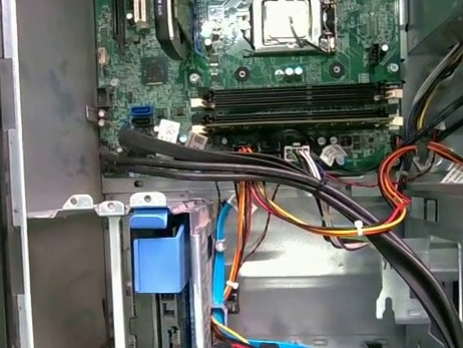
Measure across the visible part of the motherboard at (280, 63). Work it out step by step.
Real size ~ 24.3 cm
Opposite edges: (98, 63), (400, 63)
Size in the image = 400 - 98 = 302 px
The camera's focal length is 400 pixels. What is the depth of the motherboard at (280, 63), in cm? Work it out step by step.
Distance = focal length * real size / size in the image = 400 * 24.3 / 302 = 32.2 cm
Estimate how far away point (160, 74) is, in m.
0.323
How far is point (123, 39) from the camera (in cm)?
32.3
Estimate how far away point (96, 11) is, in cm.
32.9
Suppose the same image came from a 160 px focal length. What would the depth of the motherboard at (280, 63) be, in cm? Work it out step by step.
Distance = focal length * real size / size in the image = 160 * 24.3 / 302 = 12.9 cm
